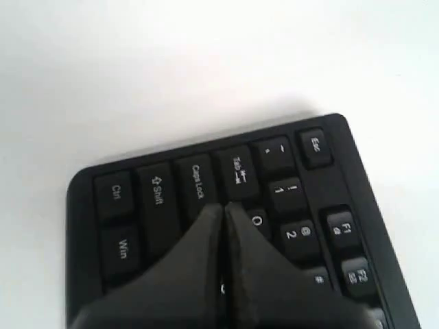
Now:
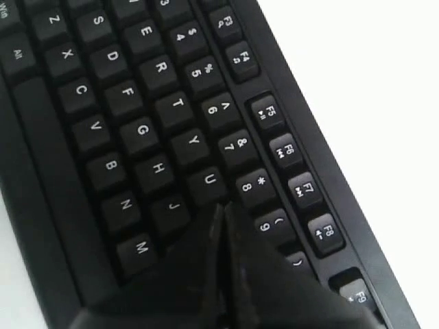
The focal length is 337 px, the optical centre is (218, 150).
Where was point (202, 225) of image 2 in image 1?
on the gripper
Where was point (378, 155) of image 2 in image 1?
out of view
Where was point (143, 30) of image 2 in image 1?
hidden
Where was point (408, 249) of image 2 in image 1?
out of view
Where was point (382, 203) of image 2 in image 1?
out of view
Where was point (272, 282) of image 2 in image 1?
on the gripper
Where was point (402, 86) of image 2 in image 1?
out of view
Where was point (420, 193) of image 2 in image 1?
out of view
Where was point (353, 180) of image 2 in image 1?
out of view
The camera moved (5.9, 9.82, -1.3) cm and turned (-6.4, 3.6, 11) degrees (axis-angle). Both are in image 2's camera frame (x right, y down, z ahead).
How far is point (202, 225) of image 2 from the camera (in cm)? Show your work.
Match in image 1: it moves with the camera, so can't triangulate
Depth by eye ≈ 9.6 cm
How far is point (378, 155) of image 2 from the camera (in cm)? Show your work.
Match in image 1: out of view, so can't triangulate
Depth by eye ≈ 16.3 cm
